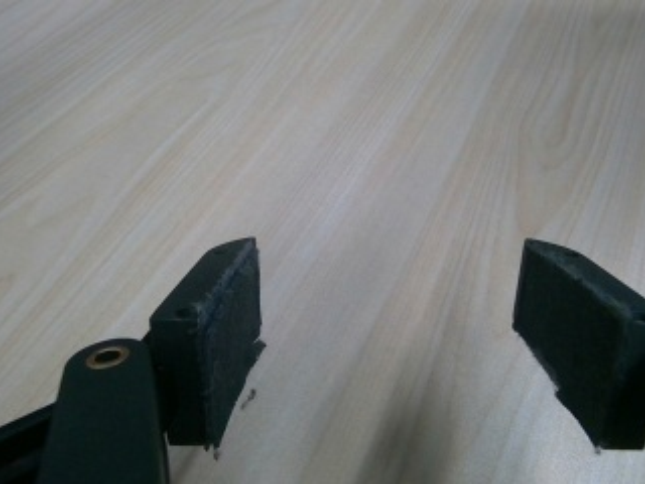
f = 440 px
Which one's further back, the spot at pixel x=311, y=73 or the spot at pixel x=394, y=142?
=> the spot at pixel x=311, y=73
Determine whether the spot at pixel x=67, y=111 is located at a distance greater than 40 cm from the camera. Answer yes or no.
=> no
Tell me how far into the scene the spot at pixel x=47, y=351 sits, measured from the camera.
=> around 15.2 cm
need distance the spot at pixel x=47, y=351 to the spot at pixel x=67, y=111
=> around 12.6 cm
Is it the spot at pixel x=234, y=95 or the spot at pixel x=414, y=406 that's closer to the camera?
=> the spot at pixel x=414, y=406
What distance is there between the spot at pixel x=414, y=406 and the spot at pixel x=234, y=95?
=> around 16.6 cm
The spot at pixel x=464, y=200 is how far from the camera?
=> around 17.2 cm
